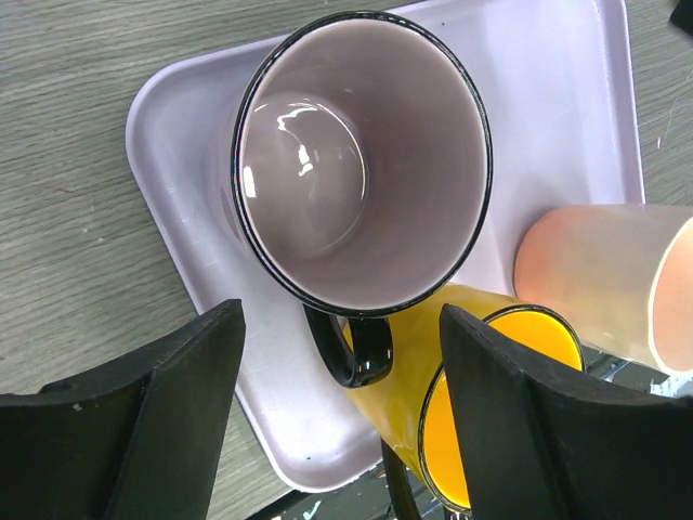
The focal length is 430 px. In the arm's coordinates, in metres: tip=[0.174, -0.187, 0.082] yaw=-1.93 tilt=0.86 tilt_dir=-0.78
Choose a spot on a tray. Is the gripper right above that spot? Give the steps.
Tray: at (547, 62)
Going straight down, the gripper lands at: (340, 310)
Offset right in the picture ≈ 0.168 m
Offset up in the picture ≈ 0.128 m
Picture right, in the arm's axes = (cos(yaw), sin(yaw)) = (cos(-1.93), sin(-1.93)) = (-0.352, -0.936)
Picture up, in the arm's axes = (-sin(yaw), cos(yaw)) = (0.936, -0.352)
Move = offset right × picture right + offset up × picture up = 0.168 × (-0.352, -0.936) + 0.128 × (0.936, -0.352) = (0.061, -0.202) m
Goal = tip + move = (0.174, -0.187) + (0.061, -0.202) = (0.235, -0.389) m
Length of the move = √(0.061² + (-0.202)²) = 0.211 m
Lined up (within 0.02 m)? 0.211 ≥ 0.02, so no
